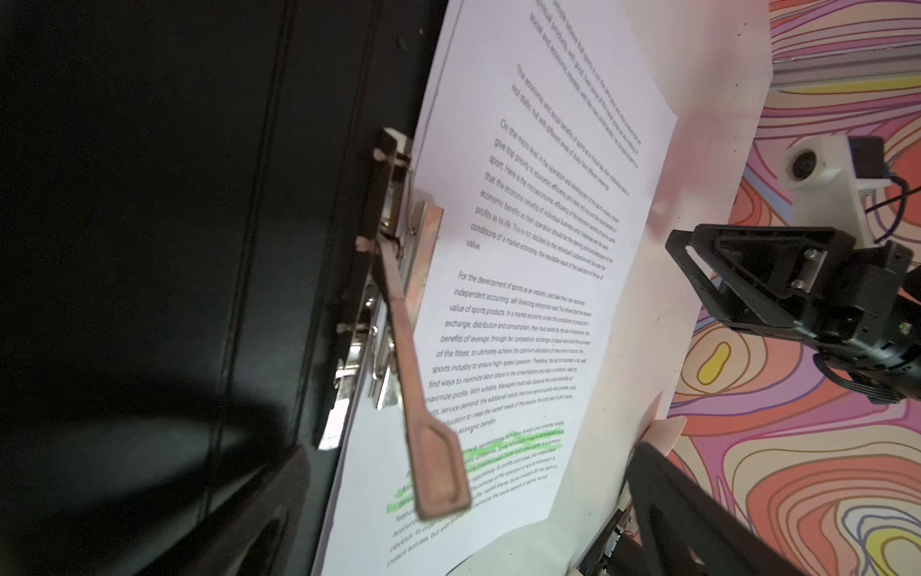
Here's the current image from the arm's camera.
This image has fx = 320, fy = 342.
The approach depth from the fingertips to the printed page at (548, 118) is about 101 mm.
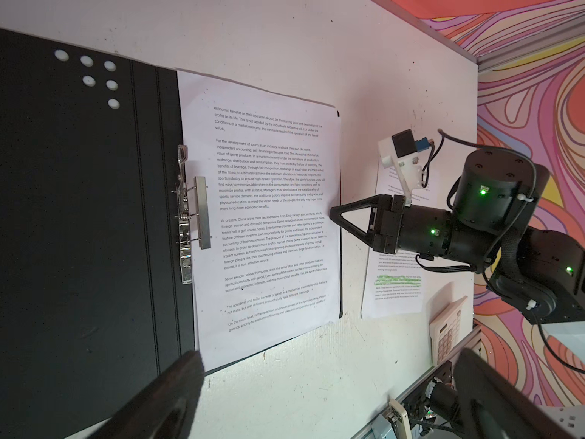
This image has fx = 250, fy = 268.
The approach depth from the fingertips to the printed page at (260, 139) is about 262 mm.
